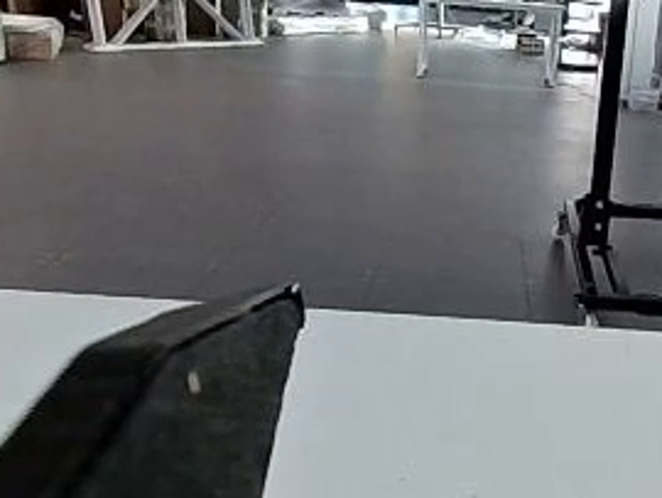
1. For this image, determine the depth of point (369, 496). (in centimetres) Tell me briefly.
Point (369, 496) appears at a camera distance of 30.5 centimetres.
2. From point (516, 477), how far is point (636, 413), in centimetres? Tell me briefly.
From point (516, 477) to point (636, 413) it is 8.3 centimetres.
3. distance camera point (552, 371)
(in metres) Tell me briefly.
Point (552, 371) appears at a camera distance of 0.387 metres.
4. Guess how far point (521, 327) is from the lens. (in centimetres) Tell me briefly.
Relative to the camera, point (521, 327) sits at a depth of 43.6 centimetres.
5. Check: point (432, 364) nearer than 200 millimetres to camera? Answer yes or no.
No.
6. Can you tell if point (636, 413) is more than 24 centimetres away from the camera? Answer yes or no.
Yes.
